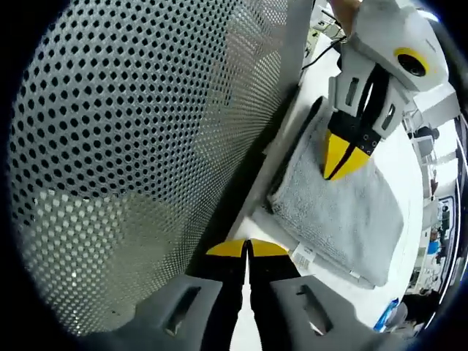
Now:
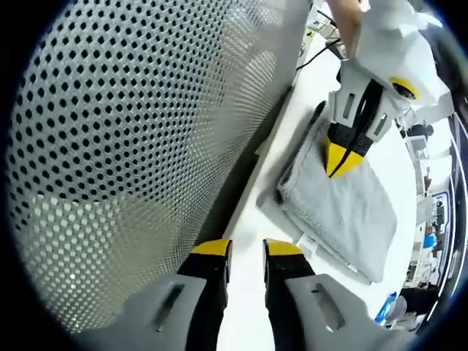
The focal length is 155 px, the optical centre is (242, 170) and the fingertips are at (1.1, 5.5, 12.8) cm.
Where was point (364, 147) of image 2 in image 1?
[371, 144]
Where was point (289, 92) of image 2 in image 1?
[296, 91]
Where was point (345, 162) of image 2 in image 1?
[347, 161]
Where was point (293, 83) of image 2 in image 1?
[300, 83]
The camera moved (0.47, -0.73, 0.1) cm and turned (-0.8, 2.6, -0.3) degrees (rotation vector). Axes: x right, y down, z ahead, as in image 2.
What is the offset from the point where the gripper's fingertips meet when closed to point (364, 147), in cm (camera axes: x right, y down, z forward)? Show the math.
Match in image 1: (371, 144)
Lens distortion: too large to triangulate
Depth by eye: about 12.3 cm
Right of the camera: about 12.7 cm
Down from the camera: about -2.4 cm
Offset = (right, down, depth) - fingertips = (12.7, -2.4, 12.3) - (1.1, 5.5, 12.8) = (11.6, -7.9, -0.5) cm
Would the fingertips close on that exact spot? no
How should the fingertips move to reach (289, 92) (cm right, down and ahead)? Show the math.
Match in image 1: (296, 91)
Lens distortion: too large to triangulate
Depth by eye: about 20.0 cm
Right of the camera: about 6.8 cm
Down from the camera: about -11.4 cm
Offset = (right, down, depth) - fingertips = (6.8, -11.4, 20.0) - (1.1, 5.5, 12.8) = (5.7, -16.9, 7.2) cm
Would the fingertips close on that exact spot? no
